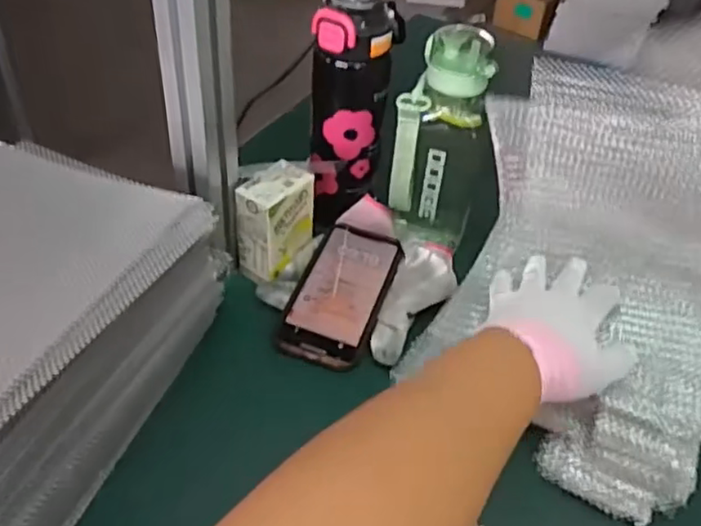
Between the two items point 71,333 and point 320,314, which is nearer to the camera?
point 71,333

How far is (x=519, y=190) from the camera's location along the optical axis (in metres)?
0.57

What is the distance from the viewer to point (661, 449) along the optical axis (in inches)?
17.96

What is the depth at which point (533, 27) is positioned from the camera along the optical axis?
270.1 cm

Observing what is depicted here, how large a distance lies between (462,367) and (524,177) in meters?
0.23

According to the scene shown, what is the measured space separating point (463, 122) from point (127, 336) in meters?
0.34

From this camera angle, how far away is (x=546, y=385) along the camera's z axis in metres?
0.42

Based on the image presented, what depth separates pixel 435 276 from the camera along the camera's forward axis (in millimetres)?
617

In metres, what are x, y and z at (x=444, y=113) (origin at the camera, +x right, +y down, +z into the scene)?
(0.088, -0.140, 0.590)

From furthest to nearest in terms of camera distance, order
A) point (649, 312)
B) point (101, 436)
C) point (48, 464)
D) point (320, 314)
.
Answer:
point (320, 314) > point (649, 312) > point (101, 436) > point (48, 464)

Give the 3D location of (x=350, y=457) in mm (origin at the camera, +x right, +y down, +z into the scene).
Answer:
(0, 88, 302)

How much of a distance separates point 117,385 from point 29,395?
8.8cm

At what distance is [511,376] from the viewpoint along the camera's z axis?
401mm

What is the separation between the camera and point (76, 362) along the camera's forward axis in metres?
0.42

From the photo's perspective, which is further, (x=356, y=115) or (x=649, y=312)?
(x=356, y=115)

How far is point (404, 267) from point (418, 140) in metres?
0.13

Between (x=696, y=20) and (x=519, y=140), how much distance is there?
6.885 ft

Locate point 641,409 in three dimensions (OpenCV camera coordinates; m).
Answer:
(0.211, 0.105, 0.468)

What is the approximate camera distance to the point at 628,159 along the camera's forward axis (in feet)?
1.59

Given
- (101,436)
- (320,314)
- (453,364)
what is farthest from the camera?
(320,314)

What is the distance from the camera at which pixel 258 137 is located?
88.5 centimetres

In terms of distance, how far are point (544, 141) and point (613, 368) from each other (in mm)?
182

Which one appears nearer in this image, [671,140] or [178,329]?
[671,140]
